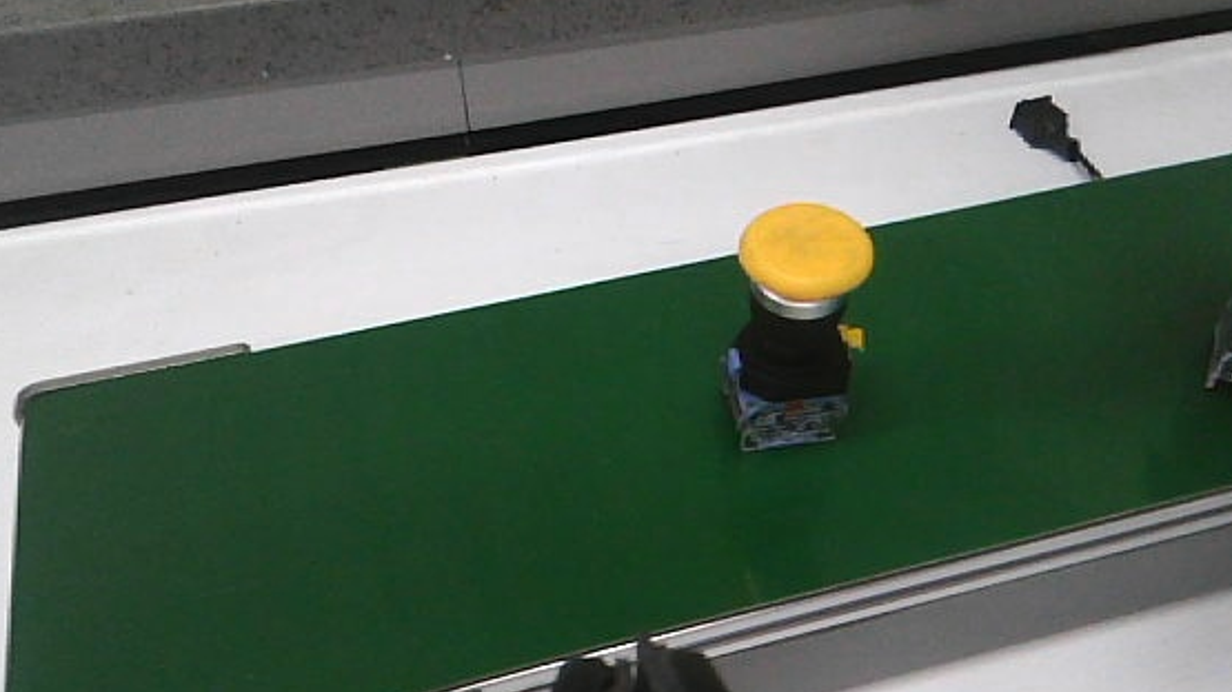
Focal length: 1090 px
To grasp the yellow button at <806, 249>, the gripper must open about 37 mm.
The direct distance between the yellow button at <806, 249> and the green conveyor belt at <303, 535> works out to 175 mm.
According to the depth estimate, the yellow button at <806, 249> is 304 mm from the camera.
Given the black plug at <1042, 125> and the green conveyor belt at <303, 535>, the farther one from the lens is the black plug.
